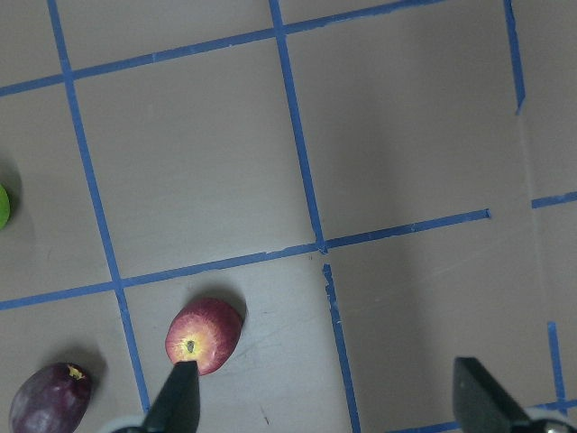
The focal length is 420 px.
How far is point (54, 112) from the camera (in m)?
0.462
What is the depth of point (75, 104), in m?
0.460
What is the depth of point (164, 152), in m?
0.464
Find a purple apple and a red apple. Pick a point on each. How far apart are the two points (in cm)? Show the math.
Purple apple: at (50, 397), depth ~ 43.7 cm
Red apple: at (203, 336), depth ~ 41.9 cm
Difference in the image plane ~ 17.8 cm
Depth difference = 43.7 - 41.9 = 1.8 cm
Straight-line distance = sqrt(difference in the image plane**2 + depth difference**2) = sqrt(17.8**2 + 1.8**2) = 17.9 cm
